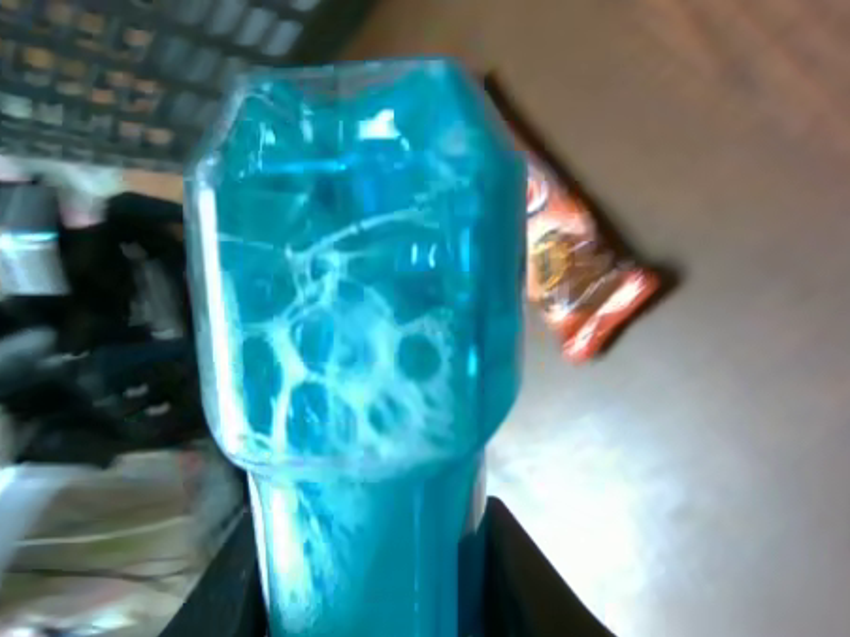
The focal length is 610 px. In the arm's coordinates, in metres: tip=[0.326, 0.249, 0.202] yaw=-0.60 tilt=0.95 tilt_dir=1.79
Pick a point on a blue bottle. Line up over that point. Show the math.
Blue bottle: at (357, 176)
Where the gripper would land: (744, 484)
Offset right in the picture ≈ 0.031 m (measured parallel to the ground, though from here the point appears left of the landing spot)
Offset up in the picture ≈ 0.044 m
Picture right, in the arm's axes = (cos(yaw), sin(yaw)) = (cos(-0.60), sin(-0.60)) = (0.825, -0.565)
Picture up, in the arm's axes = (-sin(yaw), cos(yaw)) = (0.565, 0.825)
Move = offset right × picture right + offset up × picture up = 0.031 × (0.825, -0.565) + 0.044 × (0.565, 0.825) = (0.050, 0.019) m
Goal = tip + move = (0.326, 0.249) + (0.050, 0.019) = (0.376, 0.268) m
Distance to move = √(0.050² + 0.019²) = 0.053 m
Already lined up (within 0.02 m)? 0.053 ≥ 0.02, so no
